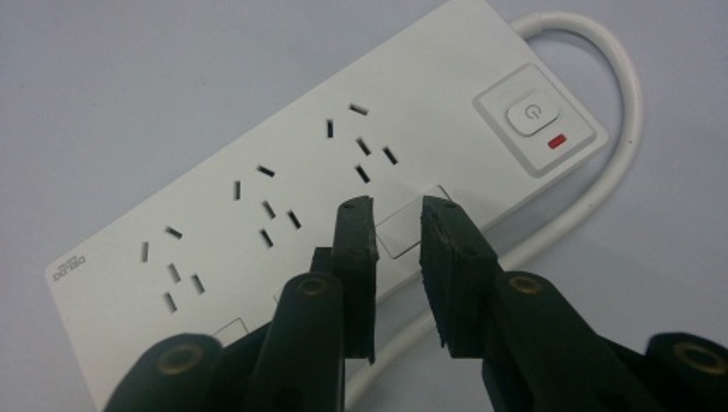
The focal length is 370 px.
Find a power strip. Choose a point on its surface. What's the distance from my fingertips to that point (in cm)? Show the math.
Where the fingertips would meet: pixel (393, 227), depth ≈ 11.2 cm
Power strip: pixel (445, 119), depth ≈ 14.2 cm
Forward = object depth - fingertip depth = 14.2 - 11.2 = 3.0 cm
Right of the fingertips ≈ 2.2 cm
Down from the fingertips ≈ -3.9 cm
Distance = √(forward² + right² + down²) = √(3.0² + 2.2² + (-3.9)²) = 5.4 cm
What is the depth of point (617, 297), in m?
0.14
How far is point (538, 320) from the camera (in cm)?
6.2
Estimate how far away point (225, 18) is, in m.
0.20
